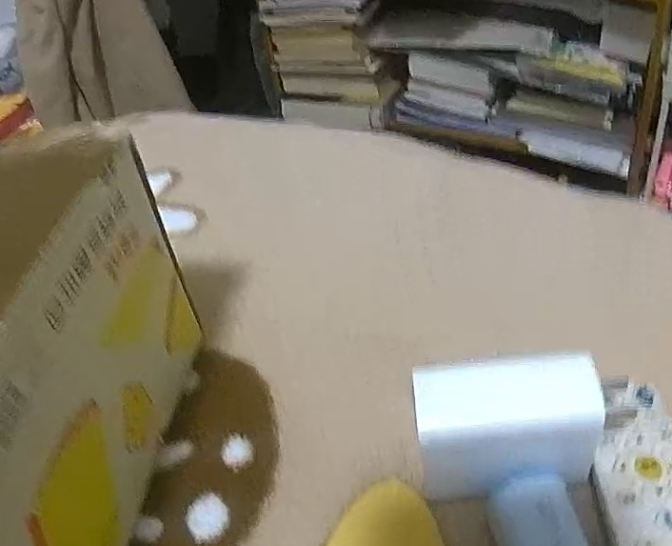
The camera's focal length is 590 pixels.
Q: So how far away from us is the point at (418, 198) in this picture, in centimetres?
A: 33.6 cm
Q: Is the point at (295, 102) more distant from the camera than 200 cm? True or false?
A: false
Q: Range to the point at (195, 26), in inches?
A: 43.8 in
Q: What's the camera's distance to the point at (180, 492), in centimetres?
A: 21.0 cm
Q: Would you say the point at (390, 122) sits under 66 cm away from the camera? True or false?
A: false
